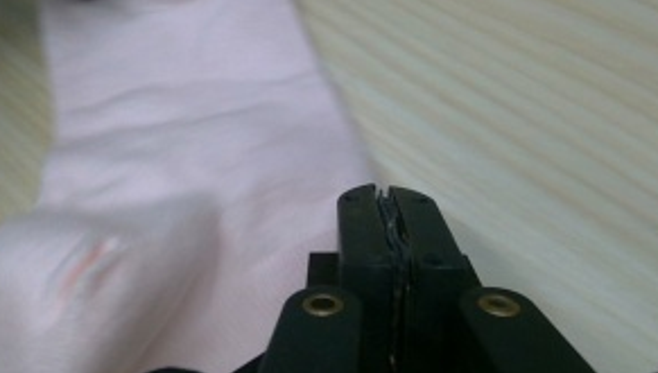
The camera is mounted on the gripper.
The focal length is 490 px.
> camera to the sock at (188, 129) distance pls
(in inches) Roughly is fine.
5 inches
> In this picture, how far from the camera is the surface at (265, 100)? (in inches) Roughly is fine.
6 inches
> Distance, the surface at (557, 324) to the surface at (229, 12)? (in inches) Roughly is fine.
5 inches
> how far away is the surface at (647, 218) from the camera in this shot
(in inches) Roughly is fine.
5 inches
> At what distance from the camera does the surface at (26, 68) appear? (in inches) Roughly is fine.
6 inches
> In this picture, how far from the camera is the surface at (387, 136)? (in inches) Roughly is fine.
6 inches
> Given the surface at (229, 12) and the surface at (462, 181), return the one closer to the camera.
The surface at (462, 181)
